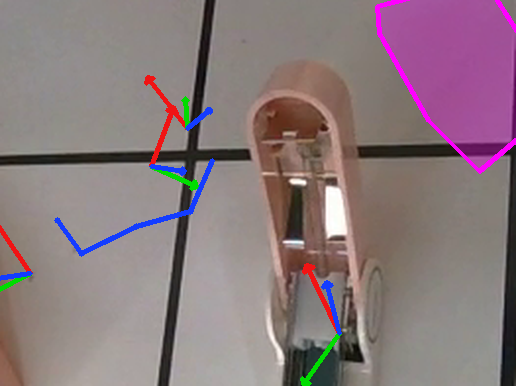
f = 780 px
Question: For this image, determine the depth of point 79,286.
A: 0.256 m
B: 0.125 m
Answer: A

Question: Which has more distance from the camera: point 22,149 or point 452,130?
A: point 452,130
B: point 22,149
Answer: B

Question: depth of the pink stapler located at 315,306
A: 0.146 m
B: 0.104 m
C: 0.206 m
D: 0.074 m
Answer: C

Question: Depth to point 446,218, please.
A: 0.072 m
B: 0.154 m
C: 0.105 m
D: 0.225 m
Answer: D

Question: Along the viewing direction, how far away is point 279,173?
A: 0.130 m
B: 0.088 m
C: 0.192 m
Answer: C

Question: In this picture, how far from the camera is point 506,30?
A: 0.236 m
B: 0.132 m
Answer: A

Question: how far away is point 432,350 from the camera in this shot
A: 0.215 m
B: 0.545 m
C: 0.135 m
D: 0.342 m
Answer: A

